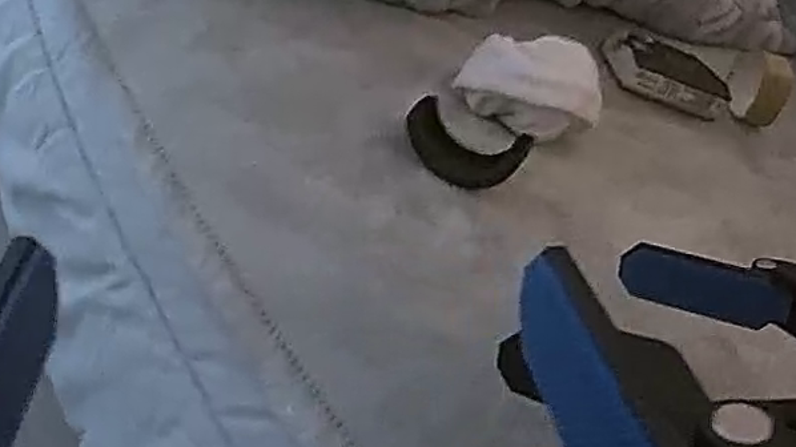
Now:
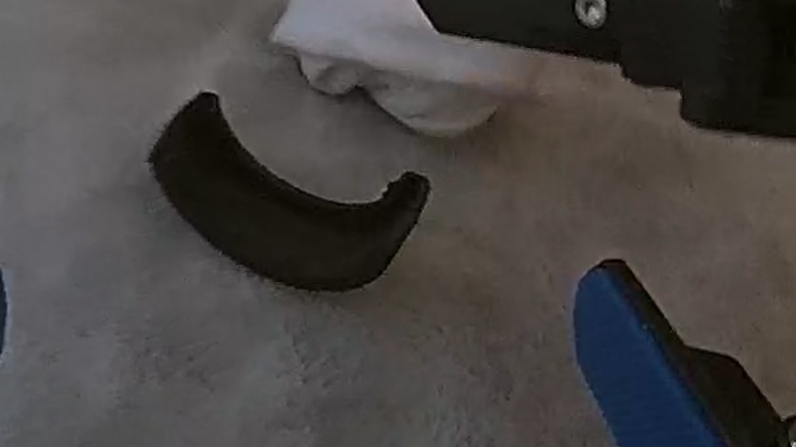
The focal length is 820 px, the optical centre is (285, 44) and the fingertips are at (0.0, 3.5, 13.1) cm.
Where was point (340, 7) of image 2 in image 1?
[493, 65]
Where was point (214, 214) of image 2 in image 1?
[428, 153]
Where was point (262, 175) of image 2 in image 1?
[451, 139]
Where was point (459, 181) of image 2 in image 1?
[546, 162]
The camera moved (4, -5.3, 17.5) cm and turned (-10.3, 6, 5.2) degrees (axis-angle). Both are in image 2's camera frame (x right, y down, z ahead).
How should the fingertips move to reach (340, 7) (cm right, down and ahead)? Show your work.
Same point in image 1: (493, 65)
Lens distortion: small
With the camera's turn undone = (493, 65) rotated by (10.3, -6, -5.2) degrees = (400, -97)
Disparity in y = -97 − 7 = -104 px
Pixels from centre = -97 − 44 = -141 px
Depth = (focal length × move down − pixels from centre × move ahead) ÷ disparity = (820 × (-5.3) − (-141) × 17.5) ÷ (-104) = (-4346 − (-2467.5)) ÷ (-104) = -1878.5 ÷ (-104) = 18.1 cm
Right of the camera = (x − centre x) × depth ÷ focal length = (340 − 285) × 18.1 ÷ 820 = 1.2 cm
Down from the camera = (y − centre y) × depth ÷ focal length = (7 − 44) × 18.1 ÷ 820 = -0.8 cm
Offset = (right, down, depth) − fingertips = (1.2, -0.8, 18.1) − (0.0, 3.5, 13.1) = (1.2, -4.3, 5.0) cm
Is that point where the fingertips would close? no
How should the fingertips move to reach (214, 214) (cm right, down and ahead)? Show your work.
Same point in image 1: (428, 153)
Lens distortion: small
With the camera's turn undone = (428, 153) rotated by (10.3, -6, -5.2) degrees = (343, -5)
Disparity in y = -5 − 214 = -219 px
Pixels from centre = -5 − 44 = -49 px
Depth = (focal length × move down − pixels from centre × move ahead) ÷ disparity = (820 × (-5.3) − (-49) × 17.5) ÷ (-219) = (-4346 − (-857.5)) ÷ (-219) = -3488.5 ÷ (-219) = 15.9 cm
Right of the camera = (x − centre x) × depth ÷ focal length = (214 − 285) × 15.9 ÷ 820 = -1.4 cm
Down from the camera = (y − centre y) × depth ÷ focal length = (214 − 44) × 15.9 ÷ 820 = 3.3 cm
Offset = (right, down, depth) − fingertips = (-1.4, 3.3, 15.9) − (0.0, 3.5, 13.1) = (-1.4, -0.2, 2.8) cm
Is that point where the fingertips would close? no
